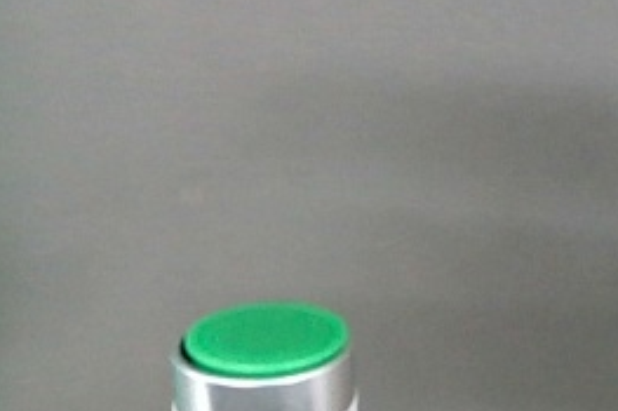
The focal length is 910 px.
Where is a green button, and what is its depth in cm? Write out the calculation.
Pixel: (254, 339)
Opposite edges: (184, 340), (346, 340)
Size in pixels = 346 - 184 = 162 px
Actual size ≈ 2.4 cm
Distance = focal length × actual size / size in pixels = 910 × 2.4 / 162 = 13.5 cm
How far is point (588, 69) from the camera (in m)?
0.314
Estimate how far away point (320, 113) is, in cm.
32.1
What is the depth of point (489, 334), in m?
0.348
